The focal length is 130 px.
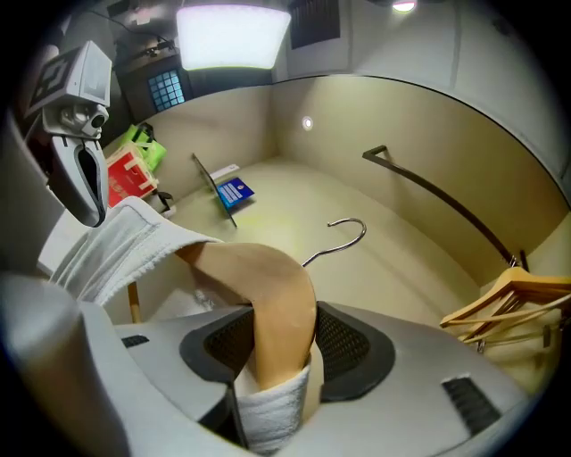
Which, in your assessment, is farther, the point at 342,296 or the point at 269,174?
the point at 269,174

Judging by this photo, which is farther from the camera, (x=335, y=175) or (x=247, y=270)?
(x=335, y=175)

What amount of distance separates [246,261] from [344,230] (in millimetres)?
529

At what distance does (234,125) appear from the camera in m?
0.76

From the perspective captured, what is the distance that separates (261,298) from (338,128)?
0.82m

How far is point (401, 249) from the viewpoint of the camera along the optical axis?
0.47 m

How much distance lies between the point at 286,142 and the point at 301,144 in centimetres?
16.7

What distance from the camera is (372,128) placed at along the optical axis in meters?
0.46

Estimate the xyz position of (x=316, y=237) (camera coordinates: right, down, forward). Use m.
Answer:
(0.119, 0.031, 0.543)

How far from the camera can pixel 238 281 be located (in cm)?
10.2

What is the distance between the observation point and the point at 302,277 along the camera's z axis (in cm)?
10.2

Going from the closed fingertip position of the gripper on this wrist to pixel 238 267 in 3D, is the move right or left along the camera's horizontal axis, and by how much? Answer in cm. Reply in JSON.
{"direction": "left", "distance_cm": 3.3}

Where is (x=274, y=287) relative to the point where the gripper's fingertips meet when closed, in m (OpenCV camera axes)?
(-0.003, -0.009, -0.008)

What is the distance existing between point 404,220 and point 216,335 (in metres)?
0.81

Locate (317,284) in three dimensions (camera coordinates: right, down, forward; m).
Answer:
(0.100, 0.179, 0.426)

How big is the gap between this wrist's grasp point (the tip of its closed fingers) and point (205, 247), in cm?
7.8

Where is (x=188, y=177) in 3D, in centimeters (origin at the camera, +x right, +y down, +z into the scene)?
(-67.5, -36.6, 77.4)

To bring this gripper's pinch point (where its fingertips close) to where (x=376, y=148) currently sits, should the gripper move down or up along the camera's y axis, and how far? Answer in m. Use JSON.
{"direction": "up", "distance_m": 0.387}

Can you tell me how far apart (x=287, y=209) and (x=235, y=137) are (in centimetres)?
69.3

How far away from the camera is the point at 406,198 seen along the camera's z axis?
50.0 centimetres

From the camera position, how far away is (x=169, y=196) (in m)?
0.61

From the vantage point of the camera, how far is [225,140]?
0.79m

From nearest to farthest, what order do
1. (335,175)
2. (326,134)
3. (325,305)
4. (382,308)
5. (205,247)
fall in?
(325,305)
(205,247)
(382,308)
(326,134)
(335,175)

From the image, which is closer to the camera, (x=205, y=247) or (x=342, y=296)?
(x=205, y=247)

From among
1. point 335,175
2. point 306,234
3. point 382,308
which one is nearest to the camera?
point 382,308

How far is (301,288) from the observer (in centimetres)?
9.8

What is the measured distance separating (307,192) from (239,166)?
2.008 ft
